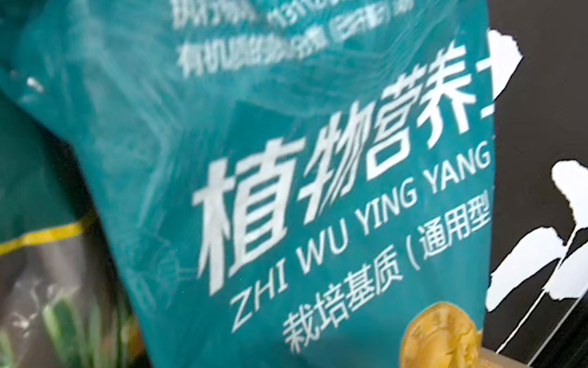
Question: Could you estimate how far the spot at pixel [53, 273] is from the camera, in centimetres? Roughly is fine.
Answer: From the viewpoint of this photo, the spot at pixel [53, 273] is 10 cm away.

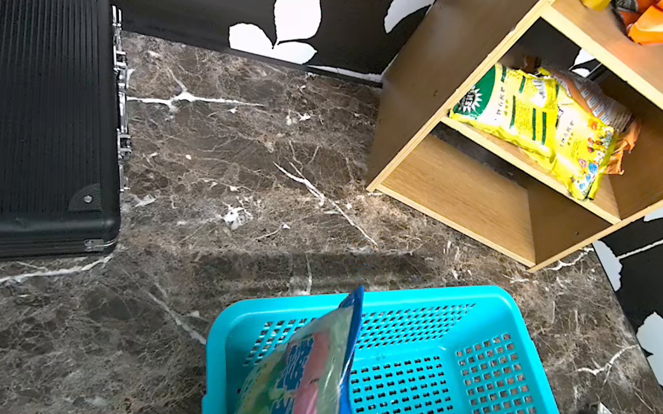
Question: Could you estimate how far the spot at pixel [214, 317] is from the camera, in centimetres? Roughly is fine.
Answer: From the viewpoint of this photo, the spot at pixel [214, 317] is 44 cm away.

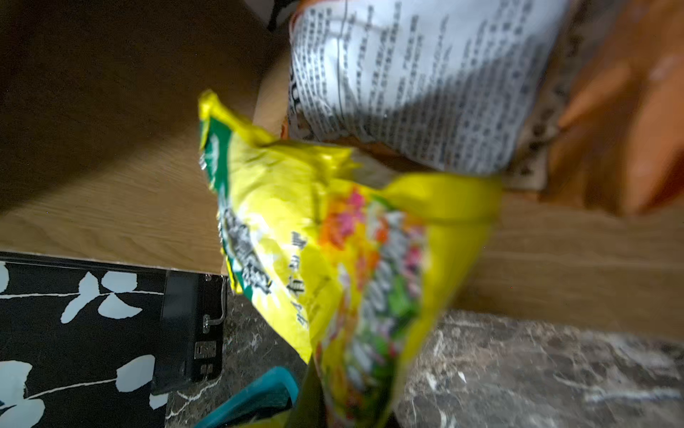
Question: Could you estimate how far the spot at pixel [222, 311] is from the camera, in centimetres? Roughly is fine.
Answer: From the viewpoint of this photo, the spot at pixel [222, 311] is 52 cm away.

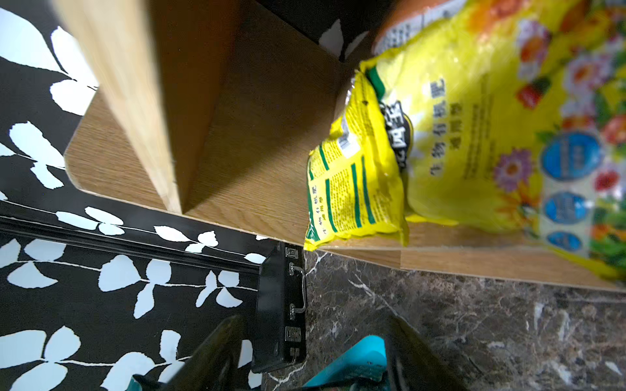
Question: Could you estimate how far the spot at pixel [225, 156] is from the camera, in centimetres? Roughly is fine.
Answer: From the viewpoint of this photo, the spot at pixel [225, 156] is 22 cm away.

